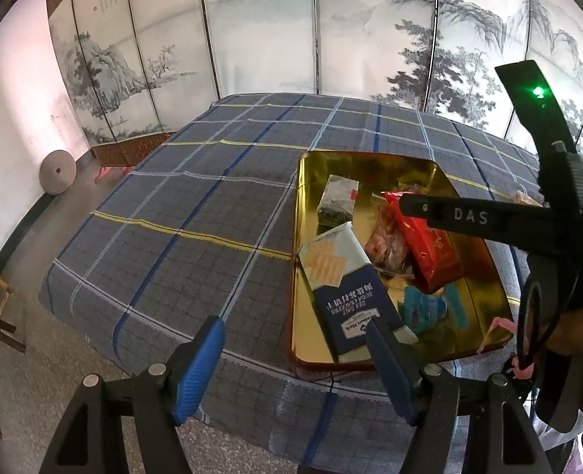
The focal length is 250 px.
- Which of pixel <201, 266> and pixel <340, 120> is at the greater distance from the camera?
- Pixel <340, 120>.
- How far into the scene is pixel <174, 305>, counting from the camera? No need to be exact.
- 21 cm.
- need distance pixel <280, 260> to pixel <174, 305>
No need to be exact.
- 11 cm.
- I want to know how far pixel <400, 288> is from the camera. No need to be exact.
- 20 cm.
